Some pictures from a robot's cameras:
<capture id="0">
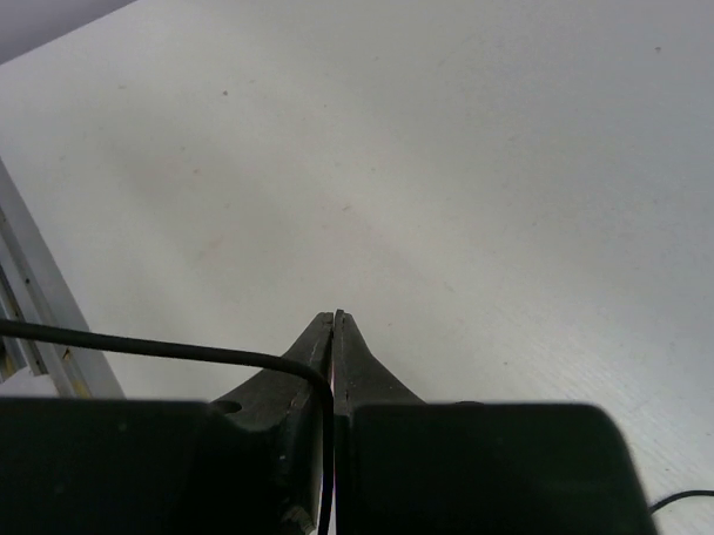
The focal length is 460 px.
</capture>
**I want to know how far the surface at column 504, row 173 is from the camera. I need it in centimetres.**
36.3cm or so.

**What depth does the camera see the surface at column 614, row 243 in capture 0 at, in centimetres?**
Maybe 31.9cm.

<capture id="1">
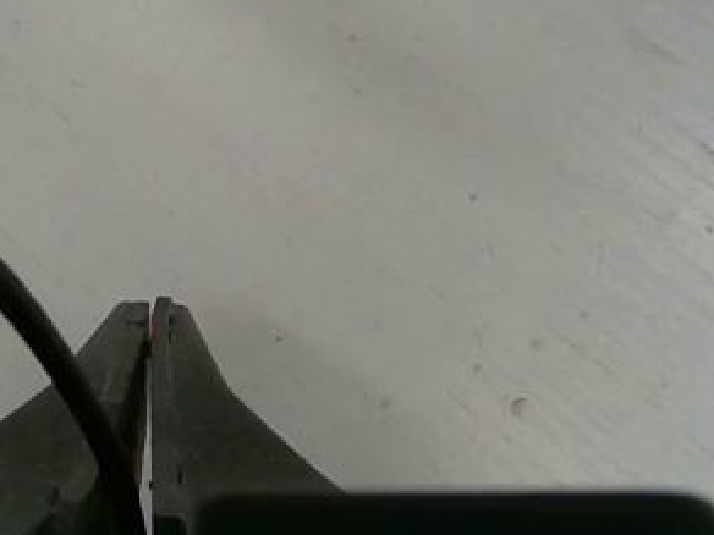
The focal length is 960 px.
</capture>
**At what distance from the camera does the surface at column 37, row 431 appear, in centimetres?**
Roughly 9.2cm.

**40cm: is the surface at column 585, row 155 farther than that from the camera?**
no

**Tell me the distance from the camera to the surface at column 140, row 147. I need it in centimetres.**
I'd say 20.3cm.

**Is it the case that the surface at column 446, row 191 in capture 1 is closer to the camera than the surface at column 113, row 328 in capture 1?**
no

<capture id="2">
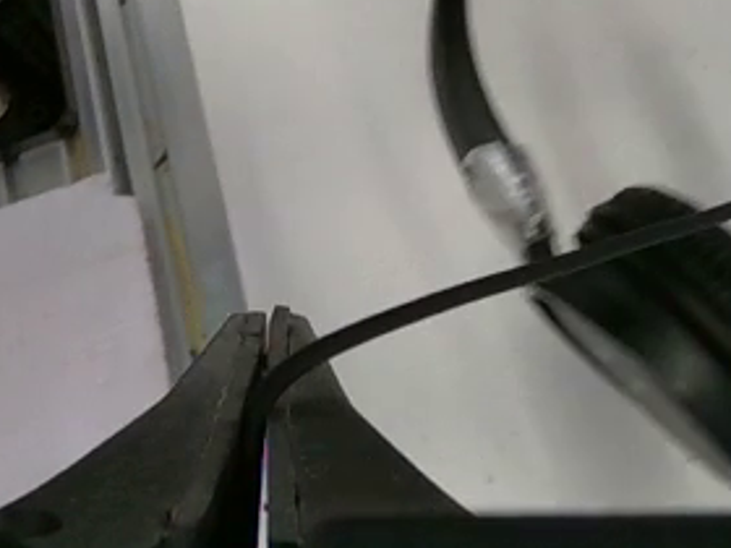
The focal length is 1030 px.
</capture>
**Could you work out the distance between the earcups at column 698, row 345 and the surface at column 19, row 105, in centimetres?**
32.7cm

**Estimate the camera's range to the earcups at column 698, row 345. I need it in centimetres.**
Close to 20.6cm.

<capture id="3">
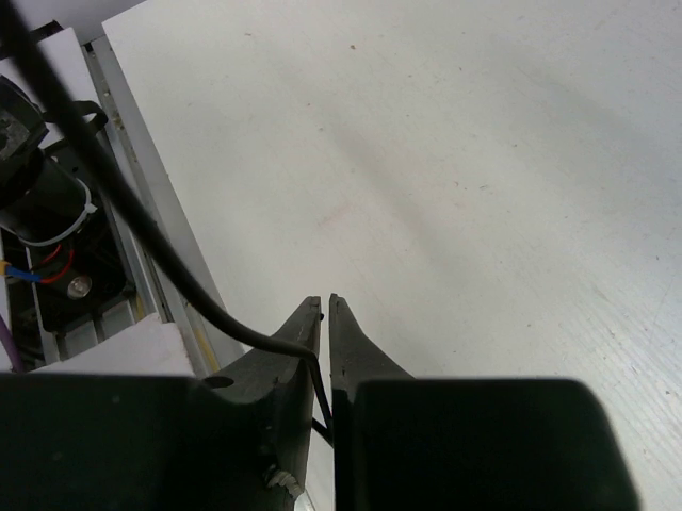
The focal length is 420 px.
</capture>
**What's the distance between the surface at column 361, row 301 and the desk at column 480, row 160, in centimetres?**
About 14.1cm apart.

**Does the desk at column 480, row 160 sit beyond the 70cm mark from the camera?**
no

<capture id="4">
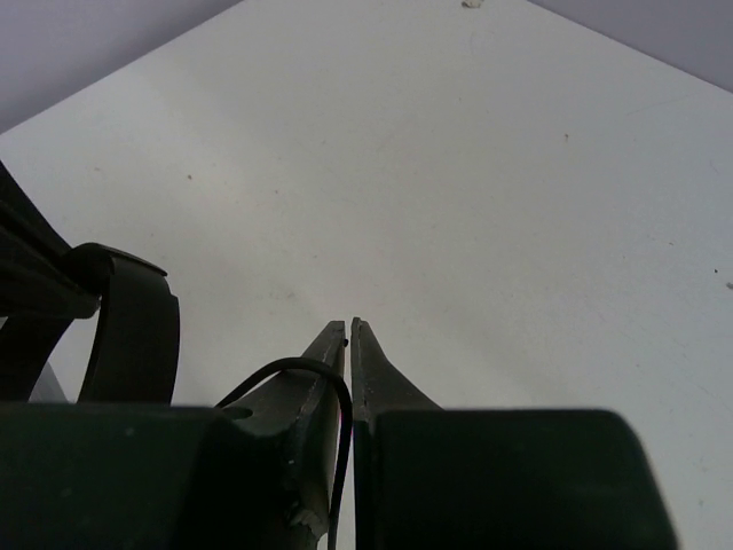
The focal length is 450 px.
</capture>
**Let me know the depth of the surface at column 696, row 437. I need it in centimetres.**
31.9cm or so.

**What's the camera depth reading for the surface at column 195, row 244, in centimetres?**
45.0cm, roughly.

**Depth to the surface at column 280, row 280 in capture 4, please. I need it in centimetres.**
Around 41.9cm.

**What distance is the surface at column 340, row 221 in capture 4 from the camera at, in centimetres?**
Roughly 44.5cm.

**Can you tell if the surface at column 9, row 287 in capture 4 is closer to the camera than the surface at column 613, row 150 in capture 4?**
yes

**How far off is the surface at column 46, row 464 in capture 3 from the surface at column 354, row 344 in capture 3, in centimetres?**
The distance is about 7.5cm.

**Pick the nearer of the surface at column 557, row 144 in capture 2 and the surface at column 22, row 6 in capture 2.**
The surface at column 557, row 144 in capture 2 is in front.

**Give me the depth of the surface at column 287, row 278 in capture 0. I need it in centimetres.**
Its depth is about 33.1cm.

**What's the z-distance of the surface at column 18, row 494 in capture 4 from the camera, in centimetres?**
About 3.0cm from the camera.

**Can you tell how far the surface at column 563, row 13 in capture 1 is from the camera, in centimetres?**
About 20.8cm.

